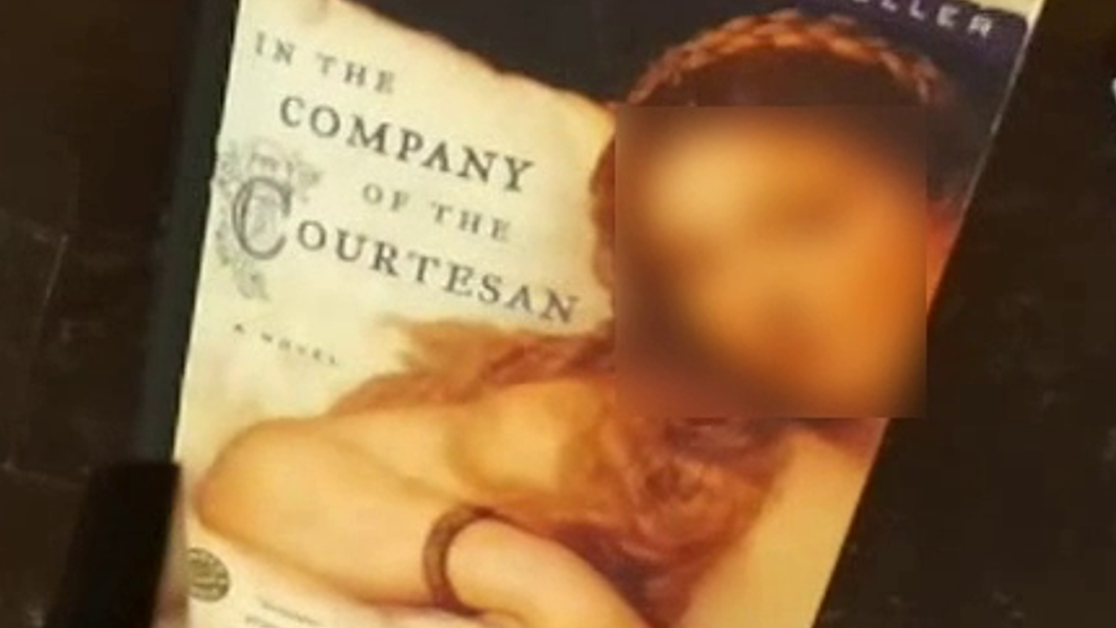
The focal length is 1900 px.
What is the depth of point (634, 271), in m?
0.356
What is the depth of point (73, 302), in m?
0.437
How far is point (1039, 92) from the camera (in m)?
0.362
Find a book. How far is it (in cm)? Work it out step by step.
Location: (608, 63)
Edges: (170, 277), (882, 435)
Apparent size = sqrt((882 - 170)^2 + (435 - 277)^2) = 729 px
True size: about 14.1 cm
Depth = focal length * true size / apparent size = 1900 * 14.1 / 729 = 36.7 cm
